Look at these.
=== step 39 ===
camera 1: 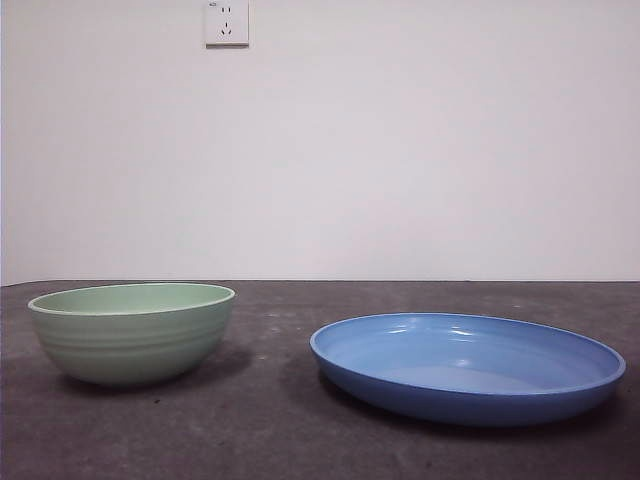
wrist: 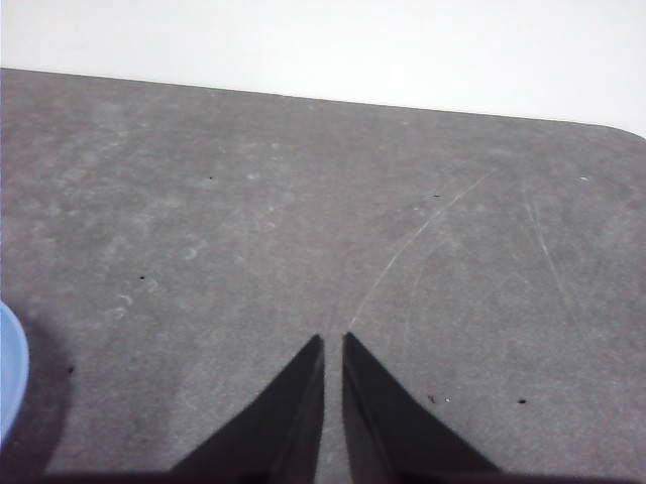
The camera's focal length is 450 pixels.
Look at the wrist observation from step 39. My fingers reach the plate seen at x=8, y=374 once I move sixteen centimetres left, seven centimetres down and eight centimetres forward.
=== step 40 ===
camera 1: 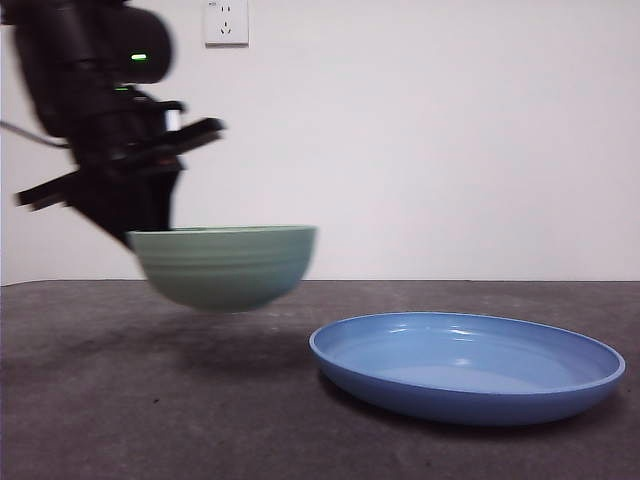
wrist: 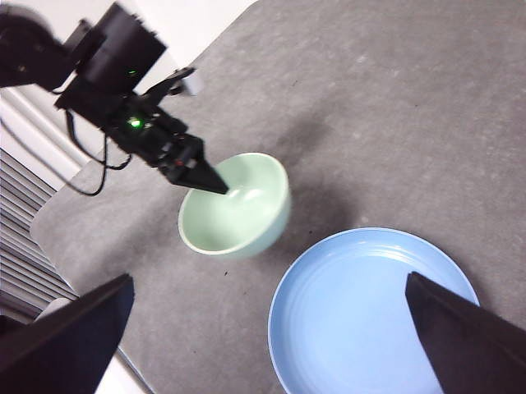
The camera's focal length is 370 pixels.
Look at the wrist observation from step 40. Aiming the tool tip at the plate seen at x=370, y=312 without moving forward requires ten centimetres right and seventeen centimetres down.
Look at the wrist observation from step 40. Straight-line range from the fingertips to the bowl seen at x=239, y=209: thirty-three centimetres.
